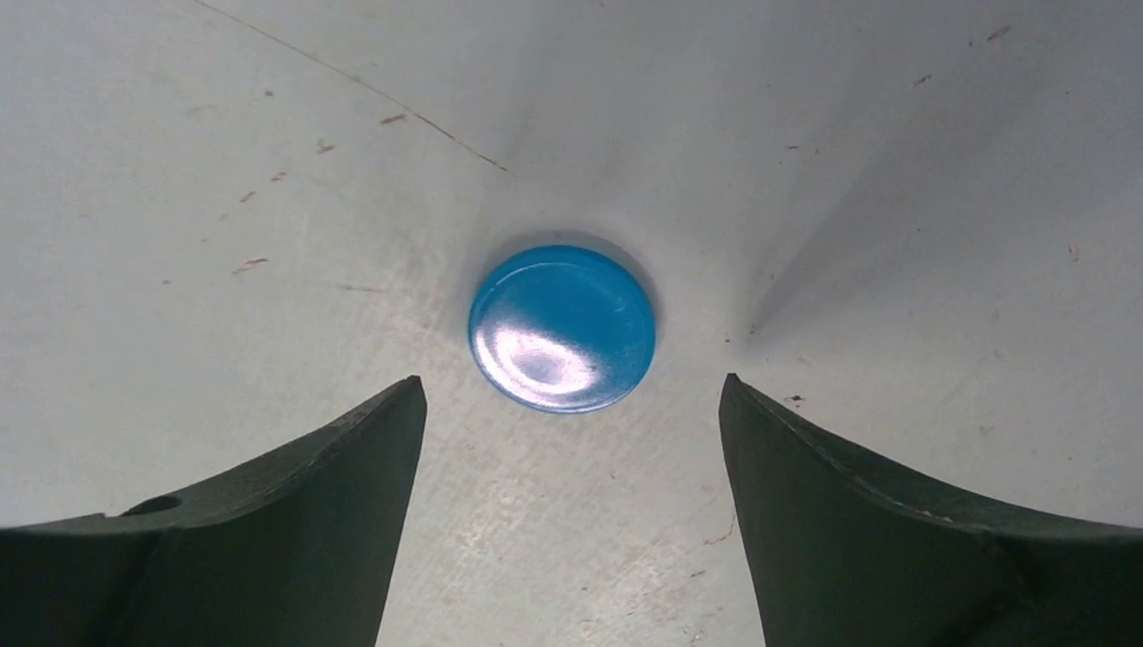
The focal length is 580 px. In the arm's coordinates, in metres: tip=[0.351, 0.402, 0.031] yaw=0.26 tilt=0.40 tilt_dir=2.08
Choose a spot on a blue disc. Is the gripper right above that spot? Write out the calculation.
Blue disc: at (561, 317)
Spot straight below the gripper: (574, 367)
Error right in the picture ≈ -0.003 m
Error up in the picture ≈ 0.014 m
Picture right, in the arm's axes = (cos(yaw), sin(yaw)) = (cos(0.26), sin(0.26)) = (0.966, 0.257)
Picture up, in the arm's axes = (-sin(yaw), cos(yaw)) = (-0.257, 0.966)
Move = error right × picture right + error up × picture up = -0.003 × (0.966, 0.257) + 0.014 × (-0.257, 0.966) = (-0.006, 0.013) m
Goal = tip + move = (0.351, 0.402) + (-0.006, 0.013) = (0.345, 0.415) m
Distance to move = √((-0.006)² + 0.013²) = 0.014 m
Lined up (within 0.02 m)? 0.014 < 0.02, so yes
